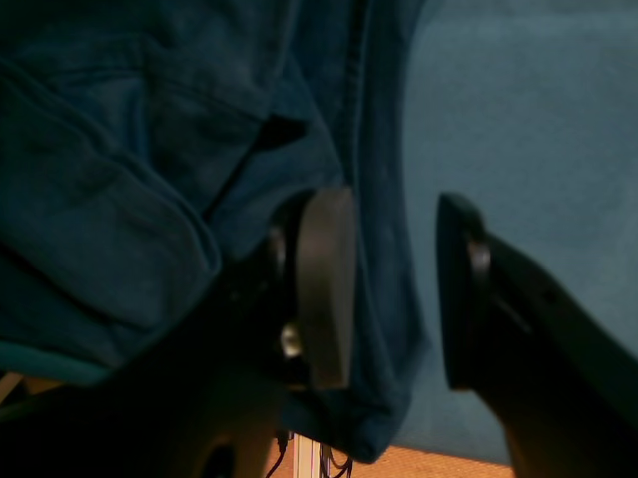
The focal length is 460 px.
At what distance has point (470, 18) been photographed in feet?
0.549

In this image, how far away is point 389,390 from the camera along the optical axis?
164 mm

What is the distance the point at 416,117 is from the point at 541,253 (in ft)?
0.231

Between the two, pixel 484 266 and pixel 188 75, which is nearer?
pixel 484 266

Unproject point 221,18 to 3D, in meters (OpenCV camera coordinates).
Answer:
(-0.035, -0.083, 0.181)

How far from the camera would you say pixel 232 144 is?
0.176 meters

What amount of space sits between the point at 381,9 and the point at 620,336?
0.149 meters

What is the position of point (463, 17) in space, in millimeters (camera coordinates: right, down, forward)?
(55, -84, 168)

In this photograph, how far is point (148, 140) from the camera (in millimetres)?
186

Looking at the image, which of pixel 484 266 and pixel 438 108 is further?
pixel 438 108

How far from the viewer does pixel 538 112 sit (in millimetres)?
158

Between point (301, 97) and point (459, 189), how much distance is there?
70 mm

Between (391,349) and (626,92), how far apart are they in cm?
12.7

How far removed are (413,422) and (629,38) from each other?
163mm

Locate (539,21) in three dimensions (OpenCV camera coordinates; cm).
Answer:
(8.0, -8.0, 15.8)

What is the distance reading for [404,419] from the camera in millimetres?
176

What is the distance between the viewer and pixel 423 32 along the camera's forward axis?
6.84 inches

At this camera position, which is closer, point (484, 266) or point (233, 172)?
point (484, 266)

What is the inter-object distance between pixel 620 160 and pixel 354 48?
0.350ft

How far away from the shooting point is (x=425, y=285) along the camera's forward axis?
17.3 centimetres

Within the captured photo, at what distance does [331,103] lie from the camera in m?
0.180
